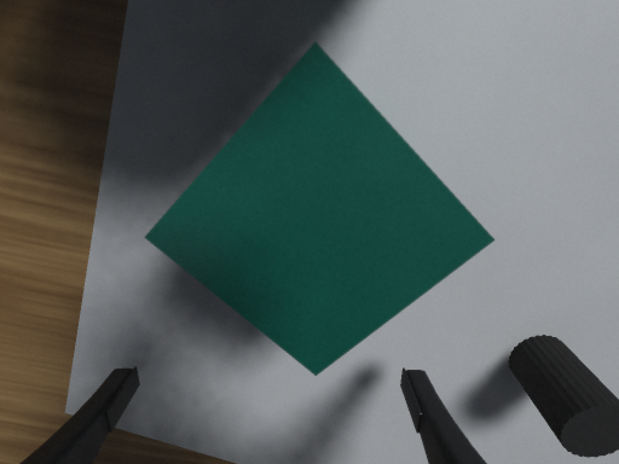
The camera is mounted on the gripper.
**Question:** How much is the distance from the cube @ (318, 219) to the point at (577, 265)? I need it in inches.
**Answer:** About 4.0 inches

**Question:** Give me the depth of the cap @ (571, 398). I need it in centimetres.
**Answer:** About 10.4 centimetres

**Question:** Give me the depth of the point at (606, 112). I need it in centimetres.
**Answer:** About 9.9 centimetres

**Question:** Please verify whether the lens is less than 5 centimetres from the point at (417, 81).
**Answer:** No

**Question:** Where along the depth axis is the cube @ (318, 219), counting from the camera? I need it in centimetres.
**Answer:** About 6.4 centimetres

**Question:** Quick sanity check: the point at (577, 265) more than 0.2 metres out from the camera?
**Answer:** No

